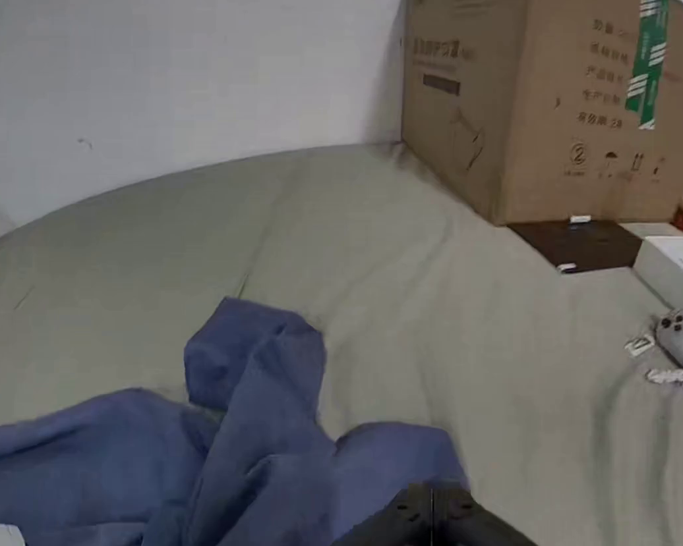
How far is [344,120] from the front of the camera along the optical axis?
3.472ft

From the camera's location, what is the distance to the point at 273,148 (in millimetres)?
1065

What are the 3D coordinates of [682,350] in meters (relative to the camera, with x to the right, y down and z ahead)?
(0.394, 0.077, 0.304)

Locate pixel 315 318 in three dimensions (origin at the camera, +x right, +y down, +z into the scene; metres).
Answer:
(-0.030, 0.051, 0.427)

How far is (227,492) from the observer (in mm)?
230

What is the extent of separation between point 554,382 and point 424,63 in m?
0.81

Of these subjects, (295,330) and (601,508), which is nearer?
(601,508)

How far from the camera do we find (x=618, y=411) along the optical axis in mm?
272

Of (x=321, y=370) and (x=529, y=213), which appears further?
(x=529, y=213)

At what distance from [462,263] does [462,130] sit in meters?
0.33

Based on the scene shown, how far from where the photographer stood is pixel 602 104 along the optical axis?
0.49 m

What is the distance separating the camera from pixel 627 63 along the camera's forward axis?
1.473 ft

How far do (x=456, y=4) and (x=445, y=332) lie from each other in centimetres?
66.1

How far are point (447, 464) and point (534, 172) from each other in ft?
1.67

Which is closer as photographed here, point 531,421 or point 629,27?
point 531,421

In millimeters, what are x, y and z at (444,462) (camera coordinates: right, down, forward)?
(75, 147, 256)

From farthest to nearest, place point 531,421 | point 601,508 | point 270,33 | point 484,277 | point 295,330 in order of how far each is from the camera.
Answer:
point 270,33, point 484,277, point 295,330, point 531,421, point 601,508

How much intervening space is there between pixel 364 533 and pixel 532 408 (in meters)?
0.28

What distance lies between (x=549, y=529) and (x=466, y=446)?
0.321ft

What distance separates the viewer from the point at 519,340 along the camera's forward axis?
0.37 metres

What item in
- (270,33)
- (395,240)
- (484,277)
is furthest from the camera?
(270,33)

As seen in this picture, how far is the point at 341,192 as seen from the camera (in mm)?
744

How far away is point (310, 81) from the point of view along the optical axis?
3.234 feet
